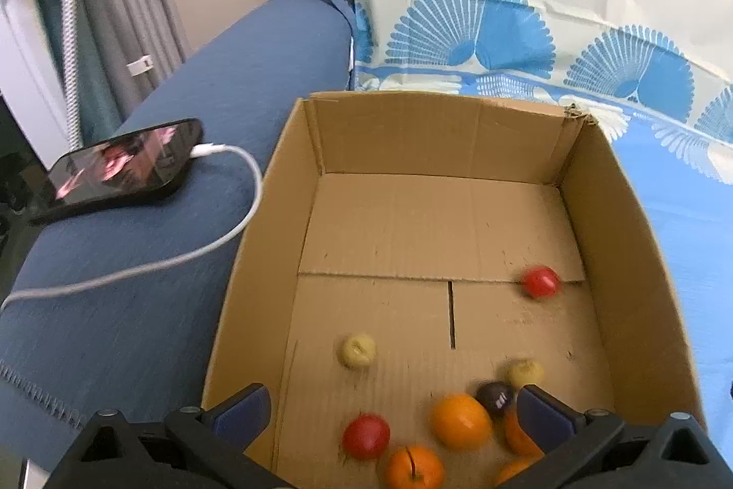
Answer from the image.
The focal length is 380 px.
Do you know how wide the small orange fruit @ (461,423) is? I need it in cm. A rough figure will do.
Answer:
4
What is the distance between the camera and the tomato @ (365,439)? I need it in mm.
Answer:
237
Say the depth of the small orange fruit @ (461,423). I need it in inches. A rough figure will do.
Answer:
9
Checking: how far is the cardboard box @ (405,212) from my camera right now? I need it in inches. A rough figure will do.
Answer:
14
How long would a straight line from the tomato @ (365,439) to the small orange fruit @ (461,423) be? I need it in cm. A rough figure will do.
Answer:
6
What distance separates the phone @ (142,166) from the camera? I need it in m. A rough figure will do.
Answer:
0.20
